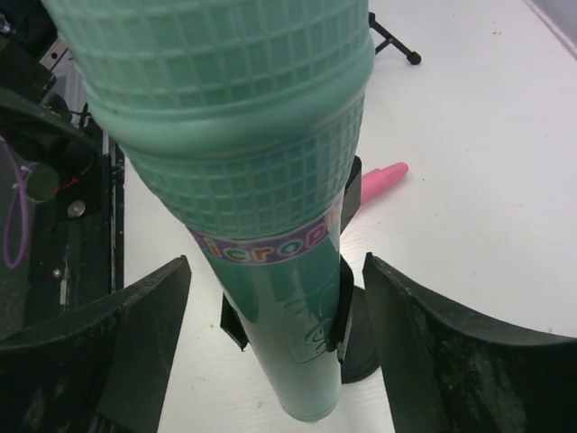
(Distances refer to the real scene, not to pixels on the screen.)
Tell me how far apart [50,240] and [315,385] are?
532 millimetres

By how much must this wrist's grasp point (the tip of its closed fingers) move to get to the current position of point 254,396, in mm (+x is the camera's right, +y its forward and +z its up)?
(-35, 245, -180)

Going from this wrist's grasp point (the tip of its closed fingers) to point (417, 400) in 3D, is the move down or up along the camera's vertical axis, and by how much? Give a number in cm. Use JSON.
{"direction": "down", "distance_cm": 2.6}

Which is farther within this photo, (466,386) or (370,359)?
(370,359)

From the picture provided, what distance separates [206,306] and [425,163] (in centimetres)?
34.7

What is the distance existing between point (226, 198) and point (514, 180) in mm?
483

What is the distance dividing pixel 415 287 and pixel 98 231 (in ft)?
1.75

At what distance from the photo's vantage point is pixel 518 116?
0.49 m

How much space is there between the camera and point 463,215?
0.44 m

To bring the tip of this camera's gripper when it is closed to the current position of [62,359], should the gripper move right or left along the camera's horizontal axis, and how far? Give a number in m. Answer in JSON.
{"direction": "left", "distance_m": 0.037}

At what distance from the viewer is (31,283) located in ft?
1.66

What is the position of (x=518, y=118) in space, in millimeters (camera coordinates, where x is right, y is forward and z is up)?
(317, 486, 139)

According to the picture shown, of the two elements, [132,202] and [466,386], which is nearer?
[466,386]

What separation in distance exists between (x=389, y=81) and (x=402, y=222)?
0.24m

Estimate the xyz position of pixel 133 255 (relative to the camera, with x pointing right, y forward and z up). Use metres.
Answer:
(-0.223, 0.500, -0.053)

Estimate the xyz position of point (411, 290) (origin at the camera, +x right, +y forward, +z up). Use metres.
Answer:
(0.035, 0.102, -0.021)

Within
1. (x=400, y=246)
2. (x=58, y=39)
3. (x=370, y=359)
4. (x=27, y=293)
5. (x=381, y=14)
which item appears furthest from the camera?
(x=381, y=14)

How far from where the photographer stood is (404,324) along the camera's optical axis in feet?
0.32

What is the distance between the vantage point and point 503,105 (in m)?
0.50

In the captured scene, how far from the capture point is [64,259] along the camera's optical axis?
1.688 feet

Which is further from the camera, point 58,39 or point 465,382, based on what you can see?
point 58,39

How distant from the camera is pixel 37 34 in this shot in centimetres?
31.2

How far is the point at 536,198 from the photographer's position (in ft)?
1.42

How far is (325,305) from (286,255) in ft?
0.13

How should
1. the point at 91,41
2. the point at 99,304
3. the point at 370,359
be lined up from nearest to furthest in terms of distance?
1. the point at 91,41
2. the point at 99,304
3. the point at 370,359

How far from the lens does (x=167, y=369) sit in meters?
0.12

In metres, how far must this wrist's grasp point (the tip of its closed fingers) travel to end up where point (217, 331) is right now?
0.32
